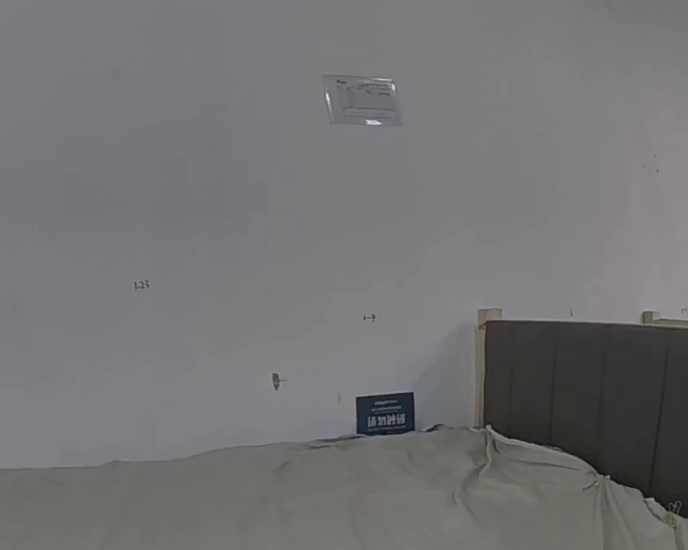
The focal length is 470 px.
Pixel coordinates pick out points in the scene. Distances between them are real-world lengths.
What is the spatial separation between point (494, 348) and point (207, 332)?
2.512ft

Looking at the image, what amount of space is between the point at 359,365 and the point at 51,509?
86.7cm

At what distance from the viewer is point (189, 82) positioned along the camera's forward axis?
1.25m

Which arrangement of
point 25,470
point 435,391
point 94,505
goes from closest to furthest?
point 94,505 → point 25,470 → point 435,391

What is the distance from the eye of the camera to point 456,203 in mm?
1427

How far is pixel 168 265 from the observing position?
117.2 cm

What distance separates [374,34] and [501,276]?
2.709ft

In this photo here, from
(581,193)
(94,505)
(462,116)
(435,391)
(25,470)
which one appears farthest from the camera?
(581,193)

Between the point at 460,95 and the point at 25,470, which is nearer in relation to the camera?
the point at 25,470

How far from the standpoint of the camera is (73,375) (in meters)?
1.06

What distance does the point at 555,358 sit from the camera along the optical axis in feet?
3.23

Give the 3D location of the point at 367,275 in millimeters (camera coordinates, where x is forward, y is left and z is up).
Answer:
(1321, -64, 0)

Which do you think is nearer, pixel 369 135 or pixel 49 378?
pixel 49 378

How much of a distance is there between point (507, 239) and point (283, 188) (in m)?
0.70

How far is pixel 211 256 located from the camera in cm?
120.6

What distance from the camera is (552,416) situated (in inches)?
37.94

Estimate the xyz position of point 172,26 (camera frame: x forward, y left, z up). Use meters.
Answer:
(1.252, 0.439, 0.772)

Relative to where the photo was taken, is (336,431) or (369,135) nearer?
(336,431)

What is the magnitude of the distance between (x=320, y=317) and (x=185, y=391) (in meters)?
0.41

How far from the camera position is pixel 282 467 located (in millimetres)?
955

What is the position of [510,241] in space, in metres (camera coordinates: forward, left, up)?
(1.468, -0.524, 0.122)

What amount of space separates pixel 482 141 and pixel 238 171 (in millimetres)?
774

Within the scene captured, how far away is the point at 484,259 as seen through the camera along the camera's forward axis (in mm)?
1433
